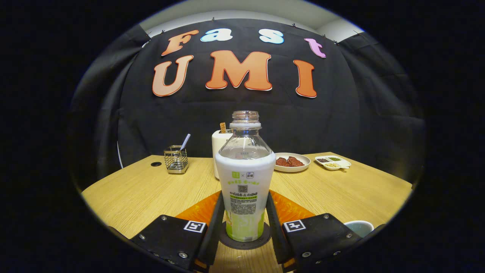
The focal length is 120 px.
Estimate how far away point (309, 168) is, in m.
0.41
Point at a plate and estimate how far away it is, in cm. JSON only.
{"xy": [291, 162], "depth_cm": 45.4}
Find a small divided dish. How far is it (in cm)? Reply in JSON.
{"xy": [333, 163], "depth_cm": 42.4}
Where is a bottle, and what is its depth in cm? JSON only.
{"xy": [245, 181], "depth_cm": 9.9}
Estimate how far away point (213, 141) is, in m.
0.33
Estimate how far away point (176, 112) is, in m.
0.55
